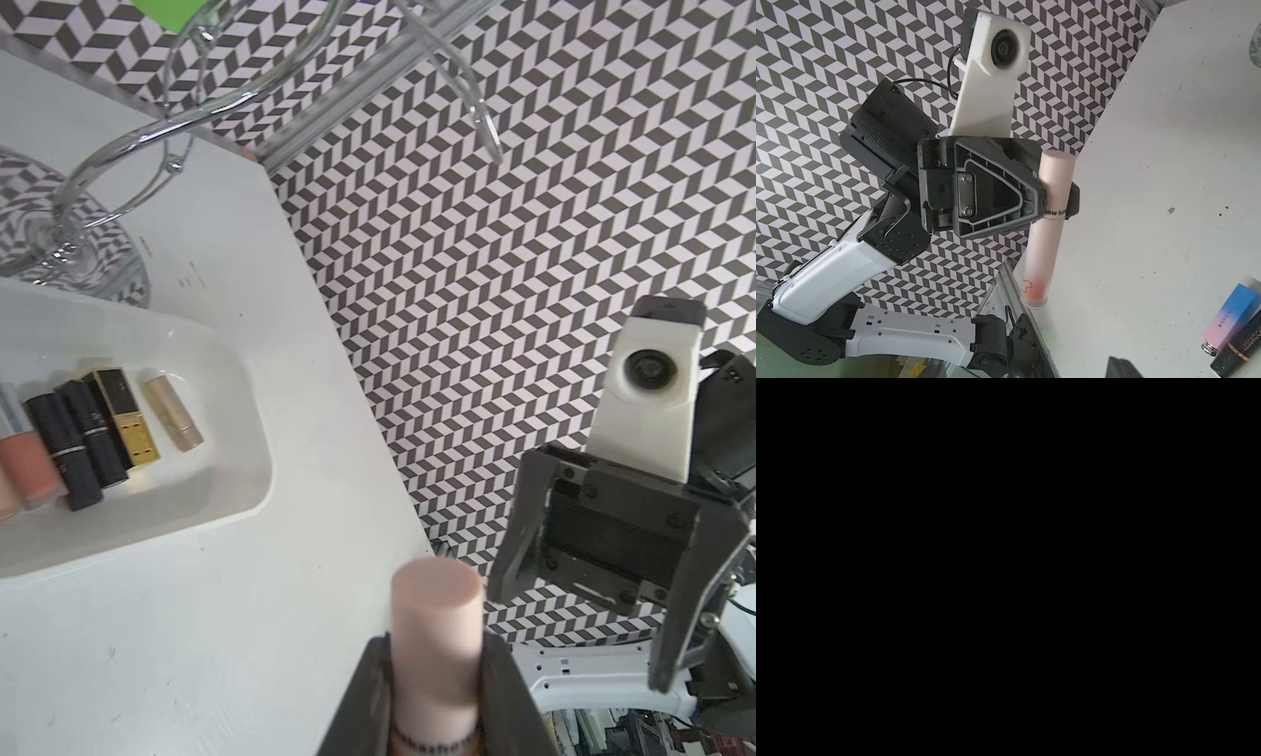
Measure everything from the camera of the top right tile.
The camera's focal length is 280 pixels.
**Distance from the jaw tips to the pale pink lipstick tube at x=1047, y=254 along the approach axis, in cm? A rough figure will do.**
7 centimetres

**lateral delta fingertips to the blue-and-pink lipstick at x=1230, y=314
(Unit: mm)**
right by 227 millimetres

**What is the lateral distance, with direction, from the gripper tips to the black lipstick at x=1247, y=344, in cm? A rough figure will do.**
right by 23 centimetres

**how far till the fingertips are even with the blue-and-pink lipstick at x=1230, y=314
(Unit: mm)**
155 millimetres

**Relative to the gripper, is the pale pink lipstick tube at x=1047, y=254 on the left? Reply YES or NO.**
NO

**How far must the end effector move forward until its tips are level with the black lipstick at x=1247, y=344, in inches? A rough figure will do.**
5 inches

